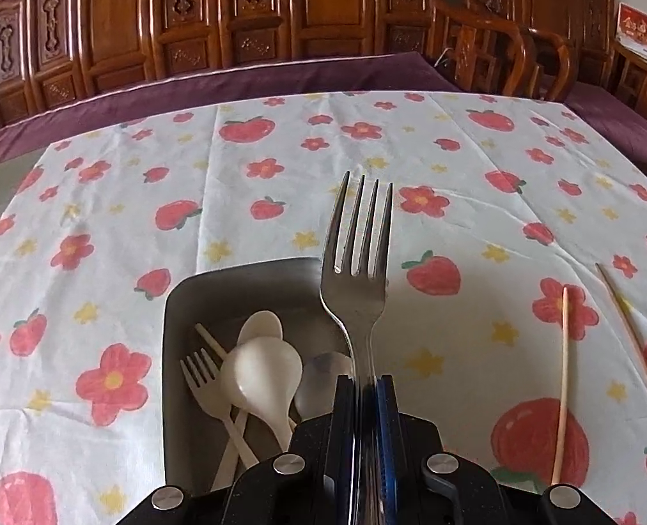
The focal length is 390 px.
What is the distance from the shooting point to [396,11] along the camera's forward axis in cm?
106.6

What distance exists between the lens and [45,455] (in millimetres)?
214

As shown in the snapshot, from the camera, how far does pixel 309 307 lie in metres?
0.298

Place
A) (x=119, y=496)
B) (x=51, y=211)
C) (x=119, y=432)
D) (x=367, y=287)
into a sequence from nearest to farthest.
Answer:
(x=367, y=287) → (x=119, y=496) → (x=119, y=432) → (x=51, y=211)

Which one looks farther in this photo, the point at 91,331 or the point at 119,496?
the point at 91,331

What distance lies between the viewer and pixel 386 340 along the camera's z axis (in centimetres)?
28.6

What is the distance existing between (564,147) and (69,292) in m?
0.689

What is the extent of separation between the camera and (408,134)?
51.5 cm

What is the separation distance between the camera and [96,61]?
1.018 meters

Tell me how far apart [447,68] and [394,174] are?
808 millimetres

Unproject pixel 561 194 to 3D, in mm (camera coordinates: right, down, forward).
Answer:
(295, -91, 425)

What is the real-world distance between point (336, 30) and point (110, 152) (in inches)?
34.69

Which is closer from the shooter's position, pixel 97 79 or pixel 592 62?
pixel 97 79

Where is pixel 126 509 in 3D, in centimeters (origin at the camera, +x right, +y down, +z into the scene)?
(-13.3, 15.5, 19.4)

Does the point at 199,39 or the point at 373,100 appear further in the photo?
the point at 199,39

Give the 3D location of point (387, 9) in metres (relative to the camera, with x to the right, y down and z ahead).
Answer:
(0.179, -0.815, 1.062)

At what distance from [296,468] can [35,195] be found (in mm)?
580

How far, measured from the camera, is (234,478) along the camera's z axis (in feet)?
0.694

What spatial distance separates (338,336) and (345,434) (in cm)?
19.6

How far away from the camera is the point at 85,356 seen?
276 mm

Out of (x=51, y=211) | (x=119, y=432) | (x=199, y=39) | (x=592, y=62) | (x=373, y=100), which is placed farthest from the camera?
(x=592, y=62)

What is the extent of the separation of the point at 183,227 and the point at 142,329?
125 millimetres

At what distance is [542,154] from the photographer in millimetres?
498
